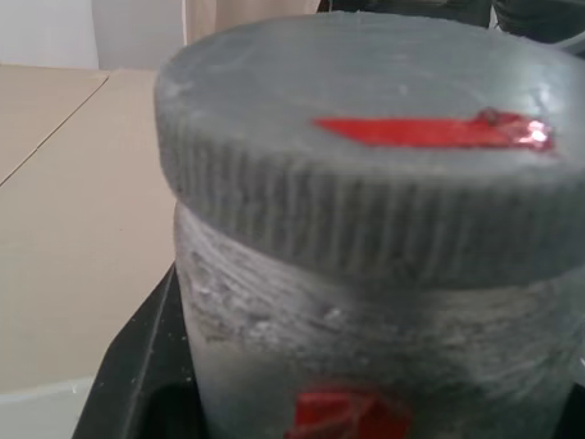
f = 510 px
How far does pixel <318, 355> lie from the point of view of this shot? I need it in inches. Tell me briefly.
The distance between the lens and pixel <318, 355> is 2.3 inches.
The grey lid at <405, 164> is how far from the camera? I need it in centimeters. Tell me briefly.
The grey lid at <405, 164> sits 4.9 centimeters from the camera.
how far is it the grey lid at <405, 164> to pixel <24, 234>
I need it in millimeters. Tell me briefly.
Measured in 3D, the distance from the grey lid at <405, 164> to pixel <24, 234> is 364 millimeters.
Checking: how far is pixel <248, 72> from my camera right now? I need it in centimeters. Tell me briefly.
The depth of pixel <248, 72> is 6.5 centimeters.
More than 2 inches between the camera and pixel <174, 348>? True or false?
true
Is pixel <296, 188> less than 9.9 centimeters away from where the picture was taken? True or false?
true
